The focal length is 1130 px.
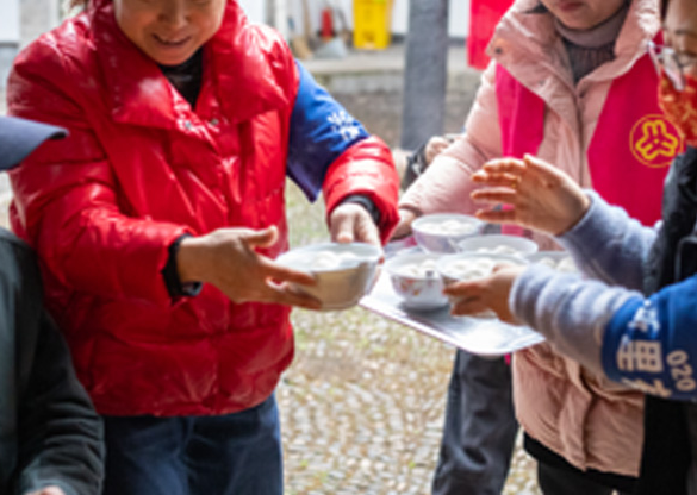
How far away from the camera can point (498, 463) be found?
3.28m

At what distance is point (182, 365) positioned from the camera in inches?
82.8

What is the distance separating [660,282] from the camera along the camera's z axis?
1816 millimetres

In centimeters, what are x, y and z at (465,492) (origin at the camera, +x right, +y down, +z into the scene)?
(34, 71, 331)

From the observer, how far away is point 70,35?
207cm

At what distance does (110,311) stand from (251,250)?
34 cm

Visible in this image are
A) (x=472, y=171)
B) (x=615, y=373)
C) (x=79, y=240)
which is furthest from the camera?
(x=472, y=171)

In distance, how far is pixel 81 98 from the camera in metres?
2.01

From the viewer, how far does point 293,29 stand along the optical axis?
1496 centimetres

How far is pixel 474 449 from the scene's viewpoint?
3.26 meters

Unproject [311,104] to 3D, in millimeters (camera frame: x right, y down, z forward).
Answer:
(-76, -296, 2328)

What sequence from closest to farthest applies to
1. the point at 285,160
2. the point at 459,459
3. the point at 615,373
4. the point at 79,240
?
the point at 615,373 < the point at 79,240 < the point at 285,160 < the point at 459,459

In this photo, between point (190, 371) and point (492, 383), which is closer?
point (190, 371)

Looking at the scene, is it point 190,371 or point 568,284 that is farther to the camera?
point 190,371

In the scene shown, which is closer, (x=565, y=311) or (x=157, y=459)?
(x=565, y=311)

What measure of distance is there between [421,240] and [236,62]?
65 centimetres

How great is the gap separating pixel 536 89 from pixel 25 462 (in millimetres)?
1327

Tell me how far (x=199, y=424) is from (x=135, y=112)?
2.09ft

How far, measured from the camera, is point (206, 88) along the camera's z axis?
6.91 ft

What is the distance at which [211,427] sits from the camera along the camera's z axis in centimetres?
223

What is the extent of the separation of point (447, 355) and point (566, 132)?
323 centimetres

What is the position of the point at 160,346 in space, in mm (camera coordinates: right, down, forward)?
(-346, 183, 2093)

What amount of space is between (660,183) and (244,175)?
2.99ft
